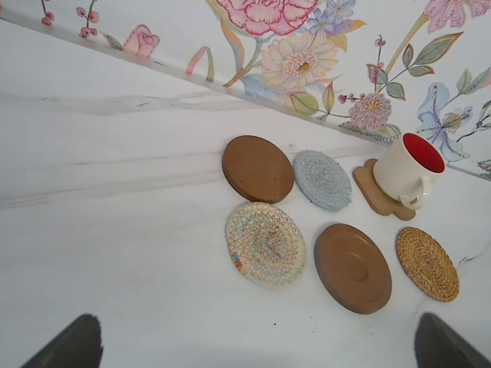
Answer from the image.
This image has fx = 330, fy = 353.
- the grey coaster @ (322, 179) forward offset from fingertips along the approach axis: 367 millimeters
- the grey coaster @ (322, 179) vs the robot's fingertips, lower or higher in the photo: higher
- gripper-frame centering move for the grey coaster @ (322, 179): 99 millimeters to the right and 179 millimeters down
